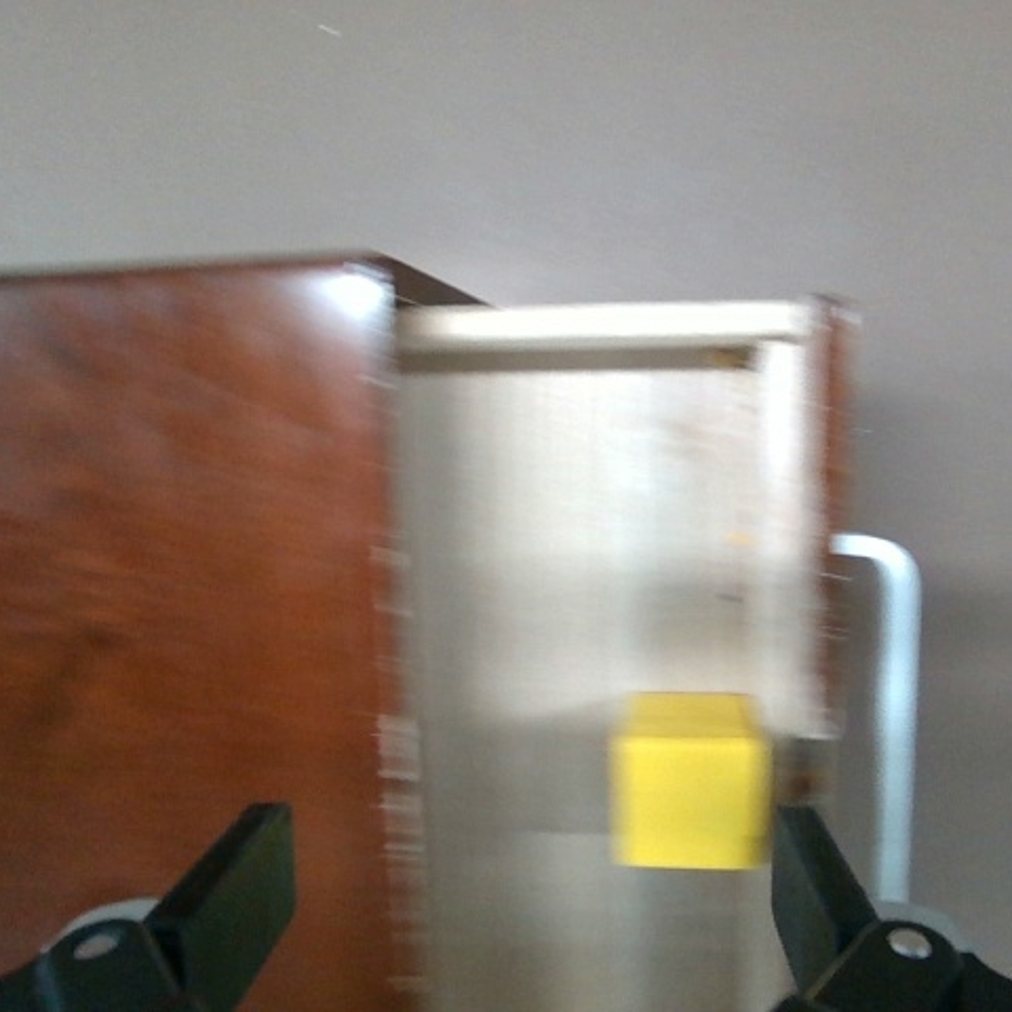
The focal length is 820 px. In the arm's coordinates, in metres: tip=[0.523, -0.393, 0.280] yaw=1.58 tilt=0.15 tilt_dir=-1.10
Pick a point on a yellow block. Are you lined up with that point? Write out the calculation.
Yellow block: pixel (690, 757)
Going straight down, the gripper lands at: (637, 546)
Error right in the image ≈ 0.031 m
Error up in the image ≈ -0.032 m
Image right, in the arm's axes = (cos(yaw), sin(yaw)) = (cos(1.58), sin(1.58)) = (-0.009, 1.000)
Image up, in the arm's axes = (-sin(yaw), cos(yaw)) = (-1.000, -0.009)
Move = error right × image right + error up × image up = 0.031 × (-0.009, 1.000) + (-0.032) × (-1.000, -0.009) = (0.032, 0.031) m
Goal = tip + move = (0.523, -0.393) + (0.032, 0.031) = (0.555, -0.362) m
Distance to move = √(0.032² + 0.031²) = 0.045 m
Lined up (within 0.02 m)? 0.045 ≥ 0.02, so no
